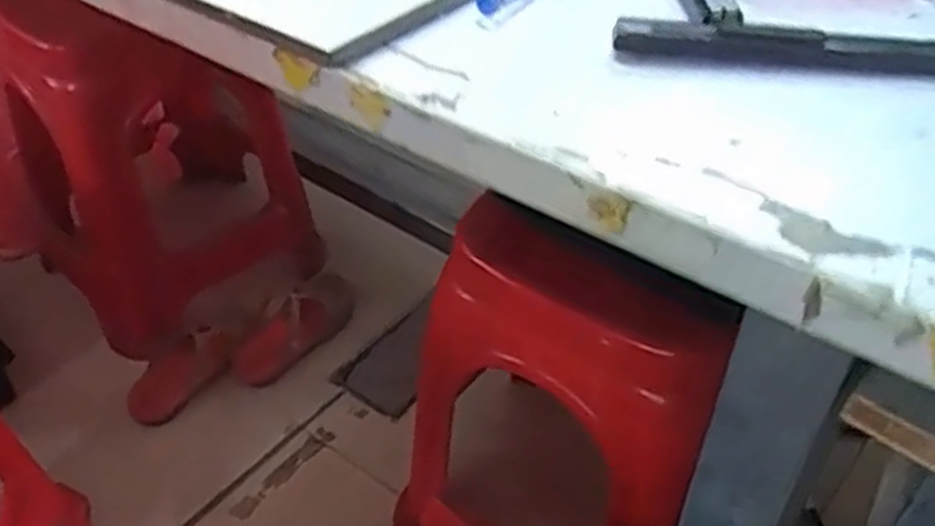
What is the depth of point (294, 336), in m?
1.236
